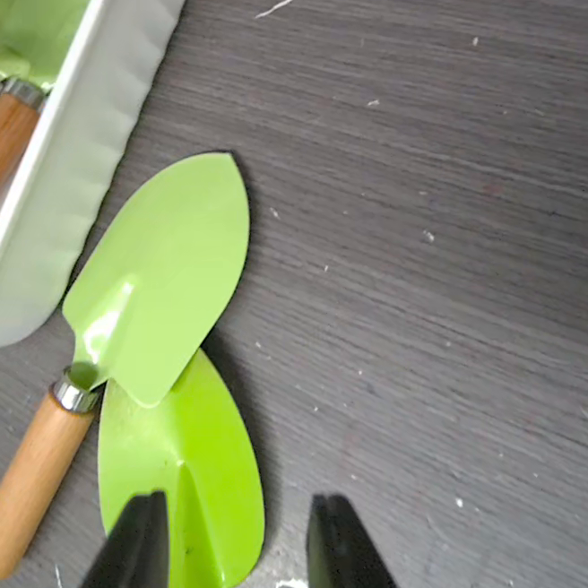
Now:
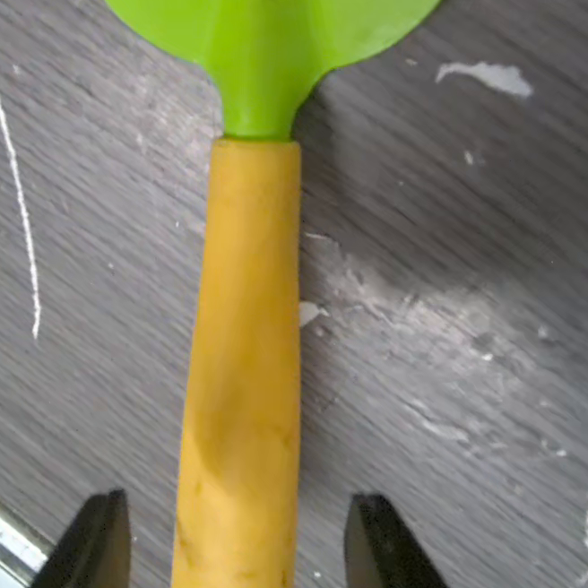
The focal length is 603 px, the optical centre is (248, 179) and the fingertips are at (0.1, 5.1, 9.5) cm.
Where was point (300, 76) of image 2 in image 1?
out of view
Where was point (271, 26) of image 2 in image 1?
[191, 571]
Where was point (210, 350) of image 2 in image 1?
out of view
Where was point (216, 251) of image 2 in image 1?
out of view
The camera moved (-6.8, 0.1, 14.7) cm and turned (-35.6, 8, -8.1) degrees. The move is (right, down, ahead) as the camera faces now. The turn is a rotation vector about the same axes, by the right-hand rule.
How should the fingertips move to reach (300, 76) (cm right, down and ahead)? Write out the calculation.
Same point in image 1: out of view, so can't triangulate
Depth by eye ≈ 11.0 cm
Right of the camera = (x - centre x) * depth / focal length = (300 - 248) * 11.0 / 603 = 0.9 cm
Down from the camera = (y - centre y) * depth / focal length = (76 - 179) * 11.0 / 603 = -1.9 cm
From the fingertips = (right, down, depth) - fingertips = (0.9, -1.9, 11.0) - (0.1, 5.1, 9.5) = (0.8, -7.0, 1.5) cm
Would the fingertips close on that exact spot? no
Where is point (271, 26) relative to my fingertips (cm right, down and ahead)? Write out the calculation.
Same point in image 1: (191, 571)
Lens distortion: small
Corrected for the turn = (191, 571) rotated by (35.6, -8, 8.1) degrees = (95, 141)
Disparity in x = 95 - 271 = -176 px
Pixels from centre = 95 - 248 = -153 px
Depth = (focal length * move right - pixels from centre * move ahead) / disparity = (603 * (-6.8) - (-153) * 14.7) / (-176) = (-4100.4 - (-2249.1)) / (-176) = -1851.3 / (-176) = 10.5 cm
Right of the camera ≈ 0.4 cm
Down from the camera ≈ -2.5 cm
From the fingertips = (right, down, depth) - fingertips = (0.4, -2.5, 10.5) - (0.1, 5.1, 9.5) = (0.3, -7.6, 1.0) cm
Would the fingertips close on that exact spot? no
